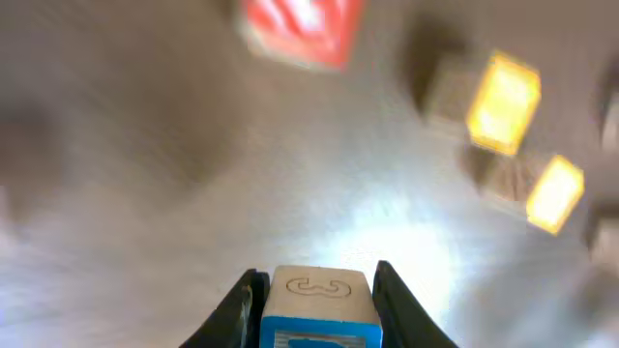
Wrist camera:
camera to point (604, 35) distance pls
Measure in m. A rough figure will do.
0.18
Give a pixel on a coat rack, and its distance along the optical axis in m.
Coat rack not visible
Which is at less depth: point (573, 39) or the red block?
red block
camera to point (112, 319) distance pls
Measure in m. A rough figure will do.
0.14
